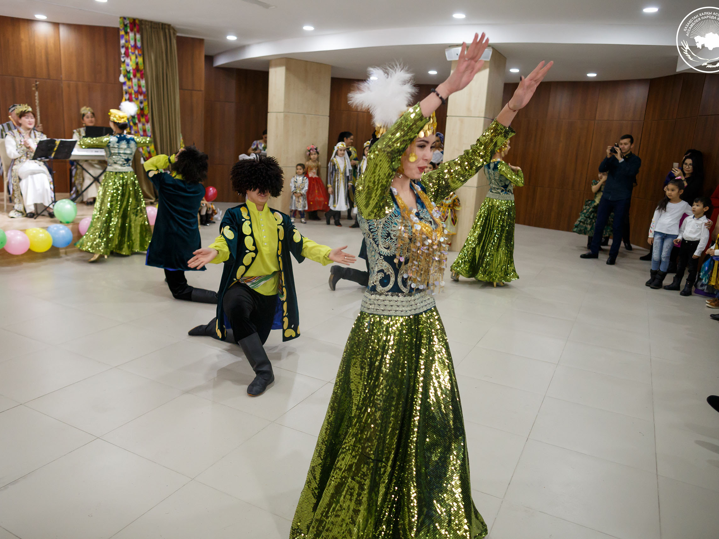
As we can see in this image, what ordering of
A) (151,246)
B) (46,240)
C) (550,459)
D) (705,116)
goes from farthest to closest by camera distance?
(705,116) > (46,240) > (151,246) > (550,459)

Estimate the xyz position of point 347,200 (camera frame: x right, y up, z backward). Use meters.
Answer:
(-0.22, 1.26, -9.95)

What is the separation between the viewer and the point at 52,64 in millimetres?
8777

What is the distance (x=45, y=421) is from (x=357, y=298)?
3098 millimetres

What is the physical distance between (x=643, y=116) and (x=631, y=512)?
8996mm

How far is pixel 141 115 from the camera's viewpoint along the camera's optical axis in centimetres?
848

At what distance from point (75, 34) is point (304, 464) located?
29.4ft

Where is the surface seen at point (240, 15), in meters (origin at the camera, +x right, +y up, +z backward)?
(-1.67, 3.56, -7.51)

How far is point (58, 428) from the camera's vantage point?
2.72 m

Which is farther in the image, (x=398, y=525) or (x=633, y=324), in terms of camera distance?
(x=633, y=324)

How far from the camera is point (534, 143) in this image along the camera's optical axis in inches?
433

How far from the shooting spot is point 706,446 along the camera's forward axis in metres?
2.93

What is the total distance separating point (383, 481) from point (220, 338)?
78.6 inches

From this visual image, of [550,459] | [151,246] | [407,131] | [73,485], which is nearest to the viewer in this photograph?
[407,131]

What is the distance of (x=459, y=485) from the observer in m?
1.87

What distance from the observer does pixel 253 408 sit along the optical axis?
9.97ft

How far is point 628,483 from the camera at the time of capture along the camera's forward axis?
2.56 m

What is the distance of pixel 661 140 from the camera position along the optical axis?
8.94m

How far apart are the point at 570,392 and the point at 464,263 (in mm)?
2620

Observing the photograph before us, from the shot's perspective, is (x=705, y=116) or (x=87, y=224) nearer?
(x=87, y=224)

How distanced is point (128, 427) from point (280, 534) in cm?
116

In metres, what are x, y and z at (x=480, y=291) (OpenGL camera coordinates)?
(1.29, -0.24, -5.80)

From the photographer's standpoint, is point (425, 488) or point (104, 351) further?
point (104, 351)
